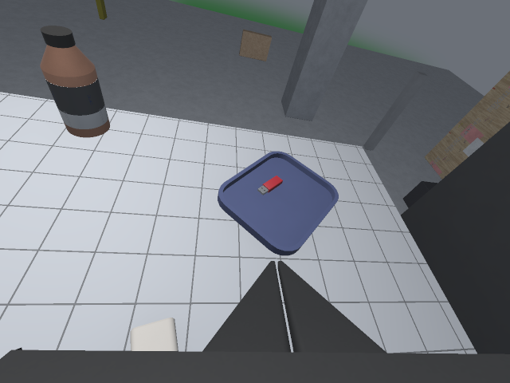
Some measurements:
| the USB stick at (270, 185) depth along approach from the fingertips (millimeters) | 261 |
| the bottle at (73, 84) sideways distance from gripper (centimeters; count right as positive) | -23.9 |
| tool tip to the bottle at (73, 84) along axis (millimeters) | 220 |
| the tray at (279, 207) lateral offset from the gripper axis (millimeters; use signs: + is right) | +26 |
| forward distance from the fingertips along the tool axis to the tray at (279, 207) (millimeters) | 243 |
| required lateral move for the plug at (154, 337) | left |
